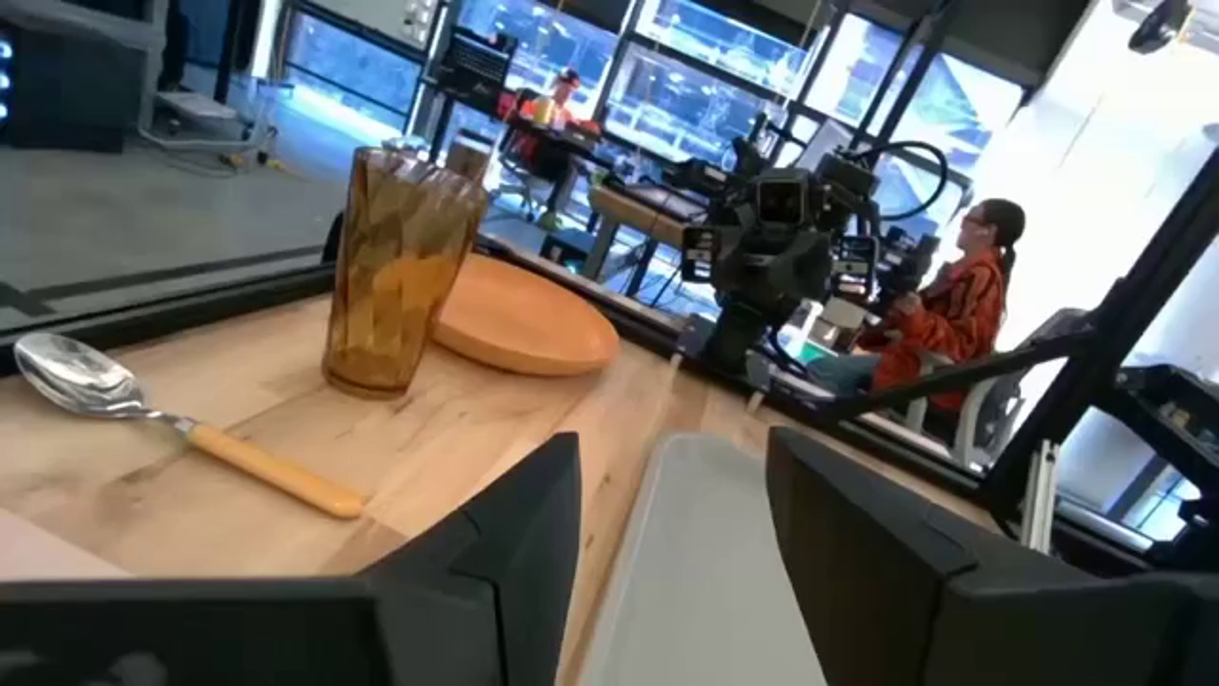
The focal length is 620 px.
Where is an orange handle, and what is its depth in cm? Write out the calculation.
Pixel: (294, 479)
Edge pixels: (188, 432), (362, 511)
Size in the image = √((362 - 188)² + (511 - 432)²) = 191 px
Actual size ≈ 10.0 cm
Depth = focal length × actual size / size in the image = 620 × 10.0 / 191 = 32.5 cm
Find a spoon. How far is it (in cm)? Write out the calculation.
Pixel: (73, 374)
Edge pixels: (16, 347), (355, 517)
Size in the image = √((355 - 16)² + (517 - 347)²) = 379 px
Actual size ≈ 18.8 cm
Depth = focal length × actual size / size in the image = 620 × 18.8 / 379 = 30.8 cm
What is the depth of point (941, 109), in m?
4.363
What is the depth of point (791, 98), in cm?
423.3
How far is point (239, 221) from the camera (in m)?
2.898
